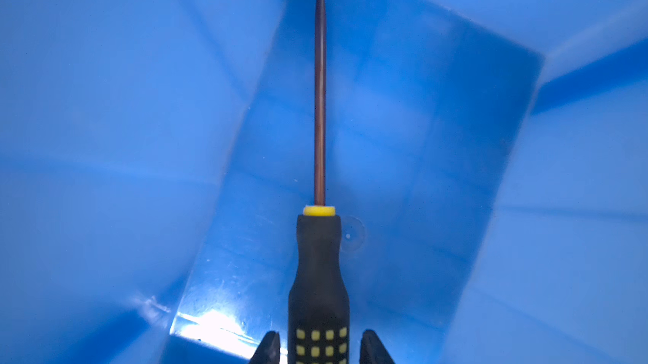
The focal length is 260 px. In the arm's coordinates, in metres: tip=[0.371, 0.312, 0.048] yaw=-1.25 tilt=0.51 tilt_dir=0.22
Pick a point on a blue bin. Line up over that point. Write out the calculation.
Blue bin: at (510, 78)
Where the gripper would land: (323, 335)
Error right in the image ≈ 0.089 m
Error up in the image ≈ 0.101 m
Image right, in the arm's axes = (cos(yaw), sin(yaw)) = (cos(-1.25), sin(-1.25)) = (0.315, -0.949)
Image up, in the arm's axes = (-sin(yaw), cos(yaw)) = (0.949, 0.315)
Move = error right · image right + error up · image up = 0.089 · (0.315, -0.949) + 0.101 · (0.949, 0.315) = (0.124, -0.053) m
Goal = tip + move = (0.371, 0.312) + (0.124, -0.053) = (0.495, 0.259) m
Length of the move = √(0.124² + (-0.053)²) = 0.135 m
Already lined up (within 0.02 m)? 0.135 ≥ 0.02, so no
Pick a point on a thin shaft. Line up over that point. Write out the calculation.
Thin shaft: at (320, 32)
Where the gripper would land: (323, 335)
Error right in the image ≈ -0.002 m
Error up in the image ≈ 0.111 m
Image right, in the arm's axes = (cos(yaw), sin(yaw)) = (cos(-1.25), sin(-1.25)) = (0.315, -0.949)
Image up, in the arm's axes = (-sin(yaw), cos(yaw)) = (0.949, 0.315)
Move = error right · image right + error up · image up = -0.002 · (0.315, -0.949) + 0.111 · (0.949, 0.315) = (0.105, 0.037) m
Goal = tip + move = (0.371, 0.312) + (0.105, 0.037) = (0.476, 0.349) m
Length of the move = √(0.105² + 0.037²) = 0.111 m
Already lined up (within 0.02 m)? 0.111 ≥ 0.02, so no
